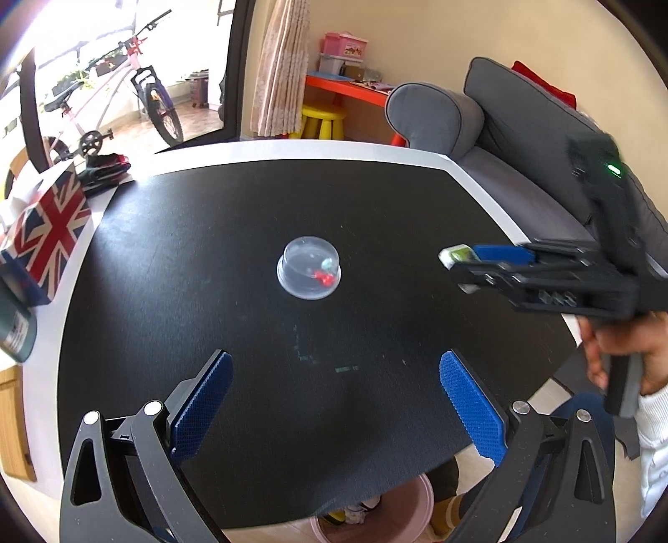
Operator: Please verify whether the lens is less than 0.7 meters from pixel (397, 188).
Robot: yes
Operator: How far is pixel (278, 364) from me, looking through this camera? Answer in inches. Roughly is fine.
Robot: around 7 inches
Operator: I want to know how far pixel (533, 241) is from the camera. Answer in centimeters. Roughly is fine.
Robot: around 17 centimeters
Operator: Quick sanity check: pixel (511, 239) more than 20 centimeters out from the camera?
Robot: yes
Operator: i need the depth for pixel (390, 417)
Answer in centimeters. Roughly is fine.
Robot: around 17 centimeters
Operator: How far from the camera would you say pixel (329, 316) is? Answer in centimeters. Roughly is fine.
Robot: around 22 centimeters
